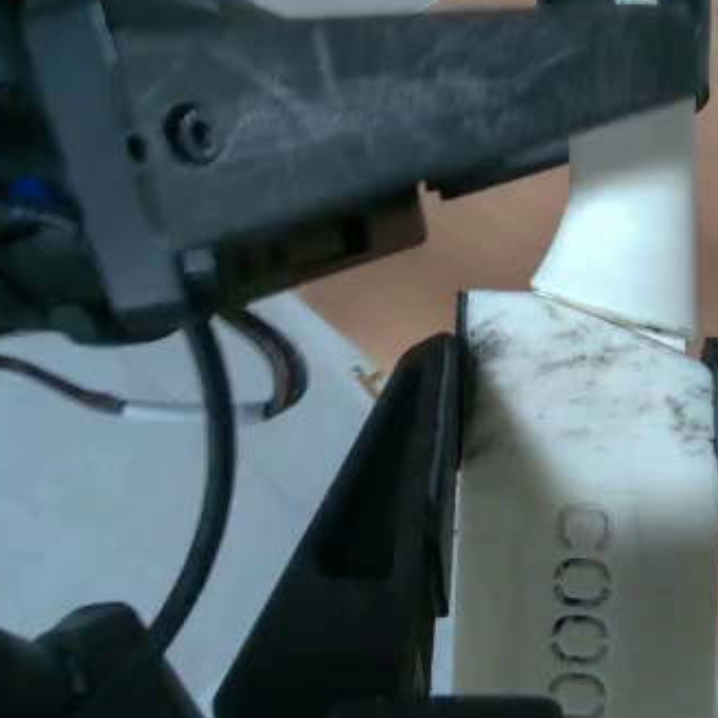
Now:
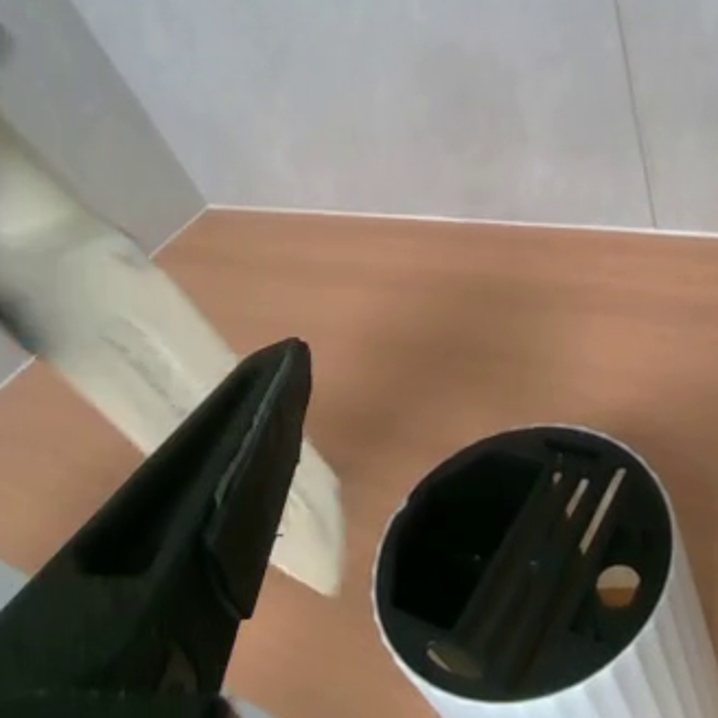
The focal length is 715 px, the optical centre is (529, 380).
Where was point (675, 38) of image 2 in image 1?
out of view
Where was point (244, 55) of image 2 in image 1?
out of view
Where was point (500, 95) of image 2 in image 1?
out of view
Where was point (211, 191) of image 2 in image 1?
out of view
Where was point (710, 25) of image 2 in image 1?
out of view
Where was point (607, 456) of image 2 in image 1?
out of view
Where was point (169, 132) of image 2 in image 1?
out of view
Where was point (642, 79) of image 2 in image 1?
out of view
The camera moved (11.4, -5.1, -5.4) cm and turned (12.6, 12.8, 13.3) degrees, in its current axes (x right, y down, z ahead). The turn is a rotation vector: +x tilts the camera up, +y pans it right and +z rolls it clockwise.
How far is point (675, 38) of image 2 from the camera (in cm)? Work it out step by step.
In image 1: out of view, so can't triangulate
Depth by eye ≈ 63.3 cm
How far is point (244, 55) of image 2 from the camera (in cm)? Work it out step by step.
In image 1: out of view, so can't triangulate
Depth by eye ≈ 91.4 cm
